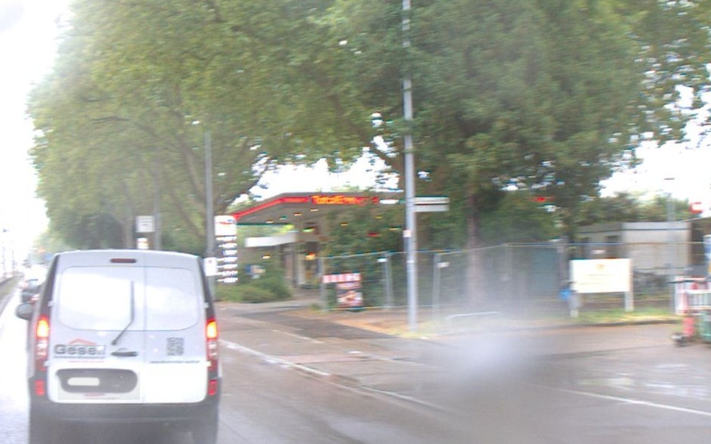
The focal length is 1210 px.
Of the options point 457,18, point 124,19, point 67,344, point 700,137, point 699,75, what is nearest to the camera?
point 67,344

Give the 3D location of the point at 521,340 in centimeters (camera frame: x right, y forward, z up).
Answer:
(389, 2871, -267)

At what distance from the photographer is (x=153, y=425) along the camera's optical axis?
1008cm

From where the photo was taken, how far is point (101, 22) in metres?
40.4

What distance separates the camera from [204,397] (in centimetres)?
1030

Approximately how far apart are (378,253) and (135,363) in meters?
33.7

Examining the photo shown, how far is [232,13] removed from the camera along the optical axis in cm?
4099

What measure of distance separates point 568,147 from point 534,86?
1.68m

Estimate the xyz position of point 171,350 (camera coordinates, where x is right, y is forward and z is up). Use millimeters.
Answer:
(-1577, 10244, -1043)

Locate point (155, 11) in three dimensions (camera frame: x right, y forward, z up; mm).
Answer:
(-6724, 40616, 6747)

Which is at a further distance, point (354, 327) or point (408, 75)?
point (354, 327)

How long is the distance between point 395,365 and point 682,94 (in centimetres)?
2124

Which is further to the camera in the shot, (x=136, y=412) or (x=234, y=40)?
(x=234, y=40)

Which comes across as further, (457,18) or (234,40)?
(234,40)

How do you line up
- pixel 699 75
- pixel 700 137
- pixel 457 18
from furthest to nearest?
pixel 700 137
pixel 699 75
pixel 457 18

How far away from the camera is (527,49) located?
100ft

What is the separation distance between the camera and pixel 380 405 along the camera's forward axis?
50.6ft

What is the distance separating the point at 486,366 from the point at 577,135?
11.6 m

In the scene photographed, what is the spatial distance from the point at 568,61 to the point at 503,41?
8.10ft

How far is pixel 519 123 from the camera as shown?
30.2 meters

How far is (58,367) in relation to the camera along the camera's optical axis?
10031 millimetres

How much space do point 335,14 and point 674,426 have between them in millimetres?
25156

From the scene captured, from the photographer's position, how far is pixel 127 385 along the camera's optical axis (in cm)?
1009
